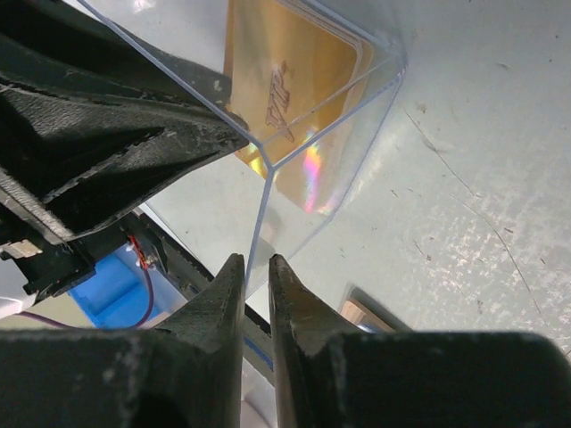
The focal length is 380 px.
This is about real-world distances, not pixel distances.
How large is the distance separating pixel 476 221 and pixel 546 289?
3.1 cm

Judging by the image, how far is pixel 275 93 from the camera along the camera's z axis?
151 millimetres

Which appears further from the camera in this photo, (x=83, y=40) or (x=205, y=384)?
(x=83, y=40)

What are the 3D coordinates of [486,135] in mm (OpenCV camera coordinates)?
(59, -23, 116)

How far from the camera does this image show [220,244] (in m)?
0.320

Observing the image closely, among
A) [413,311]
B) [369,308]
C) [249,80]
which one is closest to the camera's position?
[249,80]

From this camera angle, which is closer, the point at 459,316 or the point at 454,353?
the point at 454,353

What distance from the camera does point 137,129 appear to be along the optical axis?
138 millimetres

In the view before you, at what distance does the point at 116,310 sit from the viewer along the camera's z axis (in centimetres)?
69.6

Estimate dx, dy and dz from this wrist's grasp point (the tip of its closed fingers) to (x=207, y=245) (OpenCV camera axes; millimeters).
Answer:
(-60, 11, 196)

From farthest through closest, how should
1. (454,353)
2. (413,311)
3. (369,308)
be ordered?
(369,308) > (413,311) > (454,353)

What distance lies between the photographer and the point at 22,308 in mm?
404

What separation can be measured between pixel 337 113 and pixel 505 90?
5.2cm

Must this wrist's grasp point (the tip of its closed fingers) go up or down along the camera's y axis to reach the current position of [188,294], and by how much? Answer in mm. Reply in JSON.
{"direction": "down", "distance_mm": 87}

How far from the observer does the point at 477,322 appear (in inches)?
6.39

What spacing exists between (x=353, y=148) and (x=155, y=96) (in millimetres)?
77

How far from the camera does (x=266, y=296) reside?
31.7cm

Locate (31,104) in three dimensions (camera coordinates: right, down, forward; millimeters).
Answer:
(-81, -35, 116)

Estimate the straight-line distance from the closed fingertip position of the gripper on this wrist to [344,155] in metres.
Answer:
0.055

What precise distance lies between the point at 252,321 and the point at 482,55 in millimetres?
316

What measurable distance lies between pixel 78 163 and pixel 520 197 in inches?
5.82

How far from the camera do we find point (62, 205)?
138 mm

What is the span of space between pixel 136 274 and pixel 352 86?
0.692 m

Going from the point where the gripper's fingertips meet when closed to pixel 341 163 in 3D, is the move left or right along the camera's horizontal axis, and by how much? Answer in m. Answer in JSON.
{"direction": "right", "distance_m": 0.034}

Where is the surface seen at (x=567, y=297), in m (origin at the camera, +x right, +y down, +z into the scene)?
(0.090, 0.027, 0.128)

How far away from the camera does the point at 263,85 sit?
0.504 ft

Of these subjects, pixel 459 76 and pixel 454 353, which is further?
pixel 459 76
